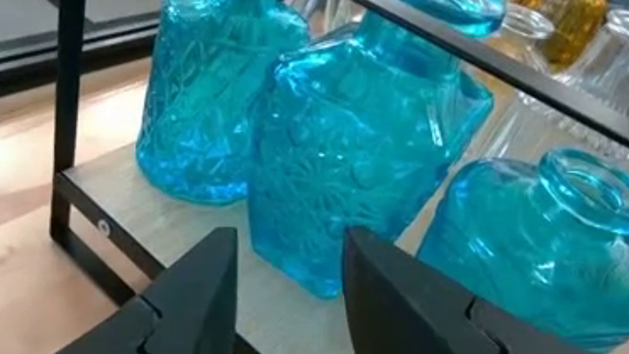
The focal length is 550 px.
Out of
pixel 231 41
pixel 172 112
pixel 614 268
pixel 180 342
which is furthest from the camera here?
pixel 172 112

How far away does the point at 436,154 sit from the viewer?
177 mm

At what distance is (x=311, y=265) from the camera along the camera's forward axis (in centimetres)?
21.7

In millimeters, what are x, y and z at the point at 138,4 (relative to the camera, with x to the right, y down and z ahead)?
(-798, -782, 2378)

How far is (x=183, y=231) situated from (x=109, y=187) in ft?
0.130

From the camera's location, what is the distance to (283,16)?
0.212 metres

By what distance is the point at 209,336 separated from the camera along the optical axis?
66 mm

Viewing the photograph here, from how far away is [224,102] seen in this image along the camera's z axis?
21.8 cm

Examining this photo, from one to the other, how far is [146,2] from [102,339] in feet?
8.557

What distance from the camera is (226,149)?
0.757 feet

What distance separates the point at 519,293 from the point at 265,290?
0.097m

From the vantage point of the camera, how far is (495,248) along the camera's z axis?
16.4 cm

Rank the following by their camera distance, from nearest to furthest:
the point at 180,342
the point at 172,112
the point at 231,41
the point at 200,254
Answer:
the point at 180,342 → the point at 200,254 → the point at 231,41 → the point at 172,112

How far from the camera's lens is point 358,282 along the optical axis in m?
0.095

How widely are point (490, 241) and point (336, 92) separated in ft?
0.210

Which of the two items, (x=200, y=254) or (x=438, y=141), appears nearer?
(x=200, y=254)

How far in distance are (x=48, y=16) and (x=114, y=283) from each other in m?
2.147

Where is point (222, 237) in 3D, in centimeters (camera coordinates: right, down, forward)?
(-1.6, 1.1, 9.7)

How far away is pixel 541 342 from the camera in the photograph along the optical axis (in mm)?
66

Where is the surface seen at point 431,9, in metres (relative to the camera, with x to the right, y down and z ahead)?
(0.033, -0.048, 0.160)

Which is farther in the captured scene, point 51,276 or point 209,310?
point 51,276

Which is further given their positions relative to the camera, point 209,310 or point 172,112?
point 172,112

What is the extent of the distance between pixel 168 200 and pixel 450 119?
12.7 cm
